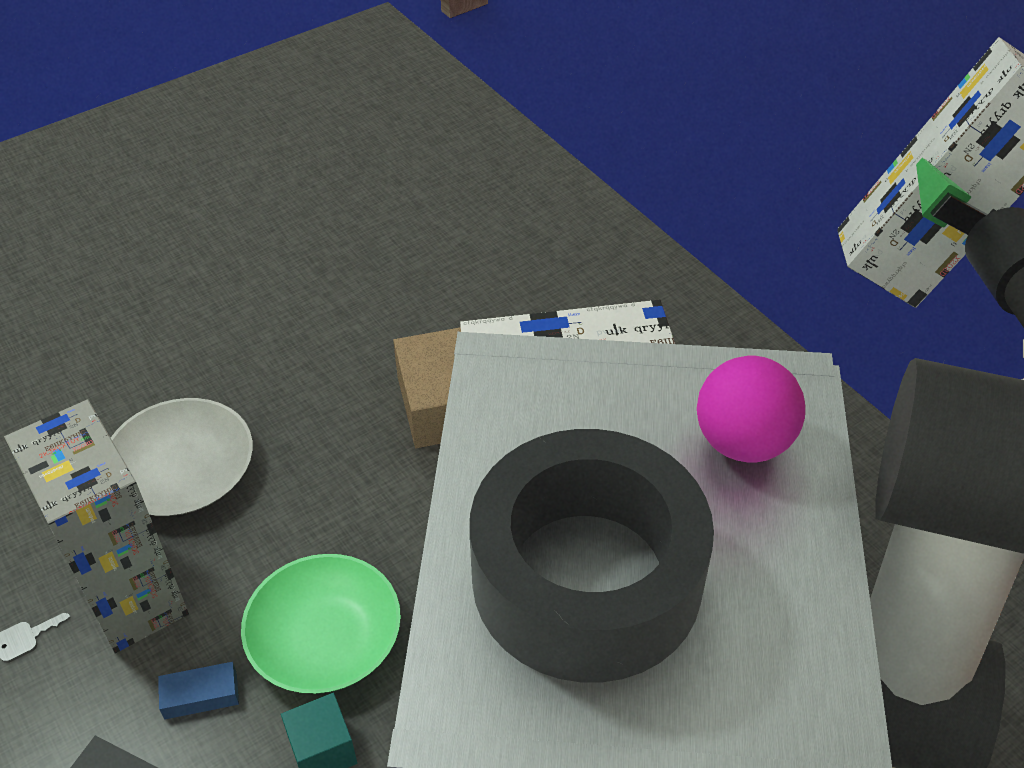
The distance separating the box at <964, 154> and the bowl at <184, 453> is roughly 0.696 meters.
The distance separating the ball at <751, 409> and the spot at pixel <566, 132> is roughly 2.217 meters.
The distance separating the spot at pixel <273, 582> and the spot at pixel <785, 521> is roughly 0.463 meters.
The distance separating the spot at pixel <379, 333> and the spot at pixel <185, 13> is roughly 2.268 meters.
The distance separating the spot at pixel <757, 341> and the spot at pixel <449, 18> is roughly 2.170 meters.
